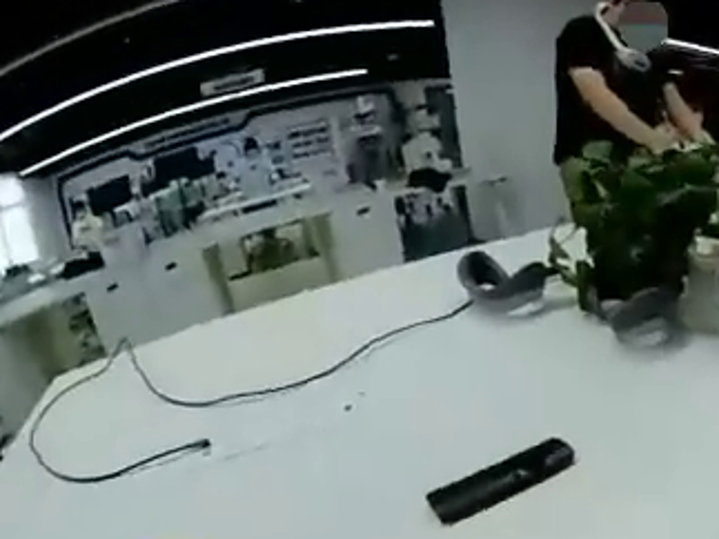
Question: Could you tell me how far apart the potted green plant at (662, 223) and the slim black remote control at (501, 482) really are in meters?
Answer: about 0.456 m

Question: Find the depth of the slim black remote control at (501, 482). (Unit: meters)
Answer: about 0.385 m

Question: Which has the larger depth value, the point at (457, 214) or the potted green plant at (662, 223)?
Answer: the point at (457, 214)

